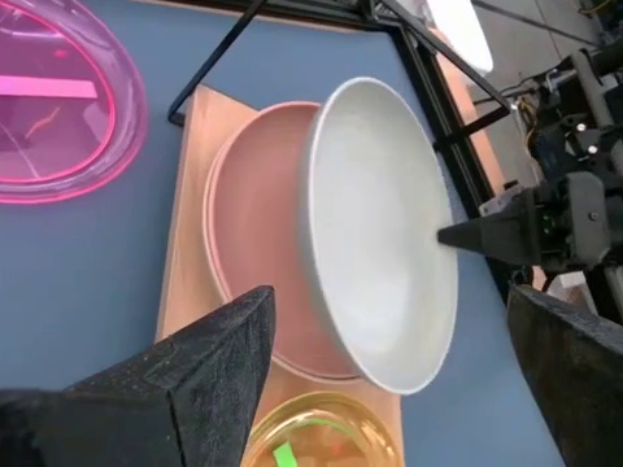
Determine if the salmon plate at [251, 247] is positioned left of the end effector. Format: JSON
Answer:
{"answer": true}
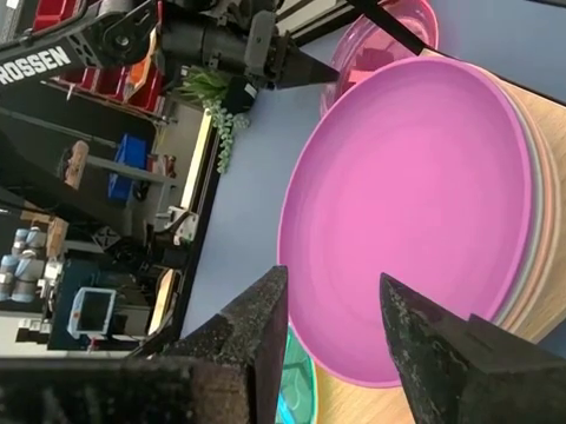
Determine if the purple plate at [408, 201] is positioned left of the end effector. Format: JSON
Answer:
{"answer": false}
